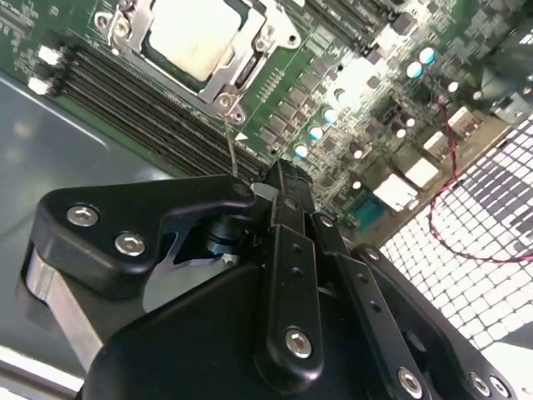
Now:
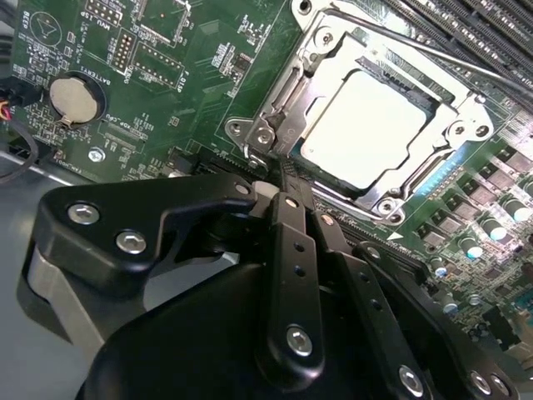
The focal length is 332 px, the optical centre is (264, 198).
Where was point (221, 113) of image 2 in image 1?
[91, 7]
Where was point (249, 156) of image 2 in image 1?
[111, 44]
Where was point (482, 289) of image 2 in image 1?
[322, 198]
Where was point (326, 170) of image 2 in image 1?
[172, 61]
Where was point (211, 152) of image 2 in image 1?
[86, 42]
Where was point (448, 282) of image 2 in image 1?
hidden
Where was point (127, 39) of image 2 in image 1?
out of view
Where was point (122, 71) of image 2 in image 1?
out of view
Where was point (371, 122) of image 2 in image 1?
[199, 18]
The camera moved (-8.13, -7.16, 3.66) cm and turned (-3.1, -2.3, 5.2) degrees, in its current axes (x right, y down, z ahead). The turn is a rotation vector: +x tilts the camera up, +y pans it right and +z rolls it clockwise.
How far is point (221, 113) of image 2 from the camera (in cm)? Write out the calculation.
Match in image 1: (91, 7)
Lens distortion: small
Without the rotation = (91, 7) rotated by (3.1, 2.3, -5.2) degrees = (85, 3)
Disparity in x = 85 − 221 = -136 px
Pixels from centre = 85 − 264 = -179 px
Depth = (focal length × move right − pixels from centre × move ahead) / disparity = (332 × (-8.13) − (-179) × 3.66) / (-136) = (-2699.16 − (-655.14)) / (-136) = -2044.02 / (-136) = 15.0 cm
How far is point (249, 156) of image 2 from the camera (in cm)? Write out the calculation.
Match in image 1: (111, 44)
Lens distortion: small
Without the rotation = (111, 44) rotated by (3.1, 2.3, -5.2) degrees = (109, 39)
Disparity in x = 109 − 249 = -140 px
Pixels from centre = 109 − 264 = -155 px
Depth = (focal length × move right − pixels from centre × move ahead) / disparity = (332 × (-8.13) − (-155) × 3.66) / (-140) = (-2699.16 − (-567.3)) / (-140) = -2131.86 / (-140) = 15.2 cm
